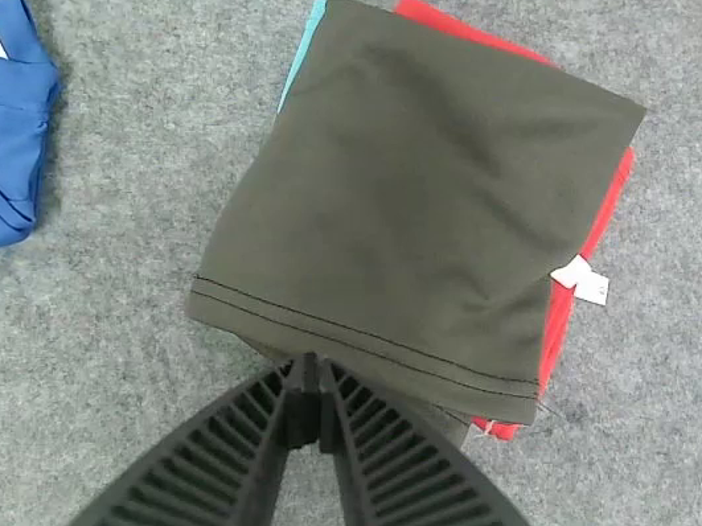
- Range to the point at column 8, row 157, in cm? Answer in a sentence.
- From the look of it, the point at column 8, row 157 is 28.4 centimetres from the camera.
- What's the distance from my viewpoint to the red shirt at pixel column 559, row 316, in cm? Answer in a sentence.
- The red shirt at pixel column 559, row 316 lies at roughly 27.4 centimetres from the camera.
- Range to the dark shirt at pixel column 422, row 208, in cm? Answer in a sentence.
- The scene depth at the dark shirt at pixel column 422, row 208 is 26.7 centimetres.
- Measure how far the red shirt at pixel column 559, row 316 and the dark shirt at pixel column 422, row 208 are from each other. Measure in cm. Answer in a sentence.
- A straight line from the red shirt at pixel column 559, row 316 to the dark shirt at pixel column 422, row 208 would be 8.1 centimetres long.
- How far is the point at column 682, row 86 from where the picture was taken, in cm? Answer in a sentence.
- The camera sees the point at column 682, row 86 at a depth of 37.5 centimetres.
